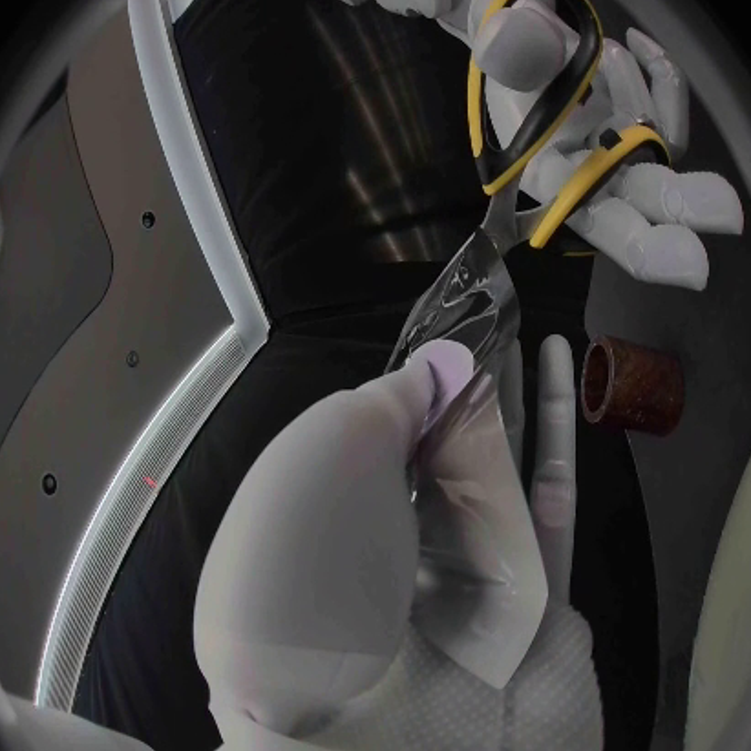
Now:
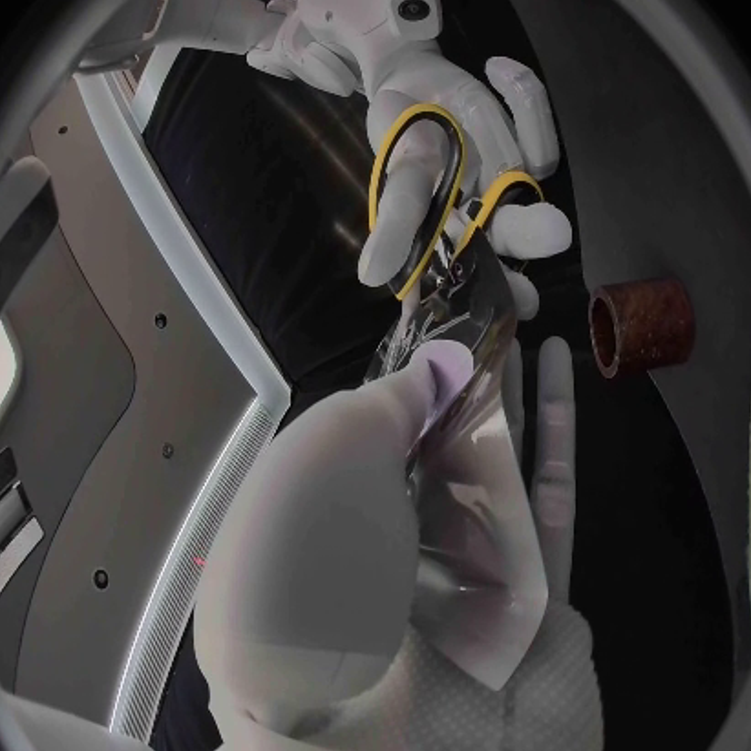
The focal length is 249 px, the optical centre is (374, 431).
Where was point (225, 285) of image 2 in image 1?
[222, 201]
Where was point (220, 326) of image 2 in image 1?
[209, 241]
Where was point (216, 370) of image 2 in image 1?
[196, 286]
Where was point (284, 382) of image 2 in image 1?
[264, 317]
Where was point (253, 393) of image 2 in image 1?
[230, 319]
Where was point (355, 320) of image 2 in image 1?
[348, 275]
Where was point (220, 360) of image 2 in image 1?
[202, 277]
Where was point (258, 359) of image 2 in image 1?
[242, 285]
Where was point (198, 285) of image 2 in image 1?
[194, 193]
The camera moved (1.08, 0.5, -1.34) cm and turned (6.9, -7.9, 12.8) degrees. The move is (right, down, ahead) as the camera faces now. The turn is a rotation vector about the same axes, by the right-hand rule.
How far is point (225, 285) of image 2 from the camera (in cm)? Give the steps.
In image 1: (222, 201)
Lens distortion: too large to triangulate
Depth by eye ~ 101.6 cm
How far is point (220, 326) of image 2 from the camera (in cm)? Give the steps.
In image 1: (209, 241)
Lens distortion: too large to triangulate
Depth by eye ~ 104.6 cm
